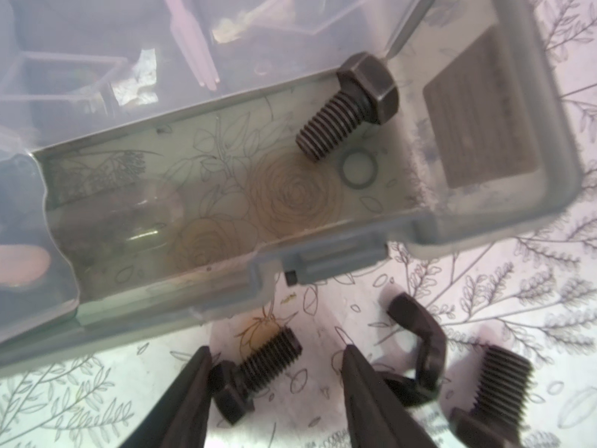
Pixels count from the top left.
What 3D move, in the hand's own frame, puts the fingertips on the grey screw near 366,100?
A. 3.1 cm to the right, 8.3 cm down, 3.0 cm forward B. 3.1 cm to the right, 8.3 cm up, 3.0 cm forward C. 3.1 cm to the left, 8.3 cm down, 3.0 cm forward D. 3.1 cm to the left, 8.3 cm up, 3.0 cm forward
B. 3.1 cm to the right, 8.3 cm up, 3.0 cm forward

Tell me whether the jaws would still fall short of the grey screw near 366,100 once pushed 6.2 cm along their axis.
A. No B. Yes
A. No

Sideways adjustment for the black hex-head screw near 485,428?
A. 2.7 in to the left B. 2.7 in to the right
B. 2.7 in to the right

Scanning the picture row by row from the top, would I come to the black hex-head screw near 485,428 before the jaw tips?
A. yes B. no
B. no

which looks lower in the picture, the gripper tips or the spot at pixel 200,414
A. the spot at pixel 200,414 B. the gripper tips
A. the spot at pixel 200,414

